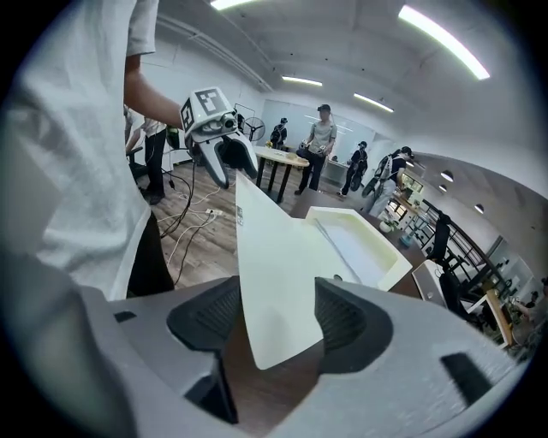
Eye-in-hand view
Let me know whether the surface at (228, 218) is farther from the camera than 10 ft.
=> Nope
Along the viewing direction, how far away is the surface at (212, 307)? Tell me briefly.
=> That's 0.2 ft.
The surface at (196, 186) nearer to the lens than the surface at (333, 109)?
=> Yep
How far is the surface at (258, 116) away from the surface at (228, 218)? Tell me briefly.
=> Around 16.4 ft, point to point.
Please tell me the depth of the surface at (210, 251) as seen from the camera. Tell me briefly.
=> Looks like 3.8 ft.
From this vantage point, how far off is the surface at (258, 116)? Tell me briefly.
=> 14.7 ft from the camera.
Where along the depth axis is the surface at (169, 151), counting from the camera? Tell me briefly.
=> Maybe 7.0 ft.
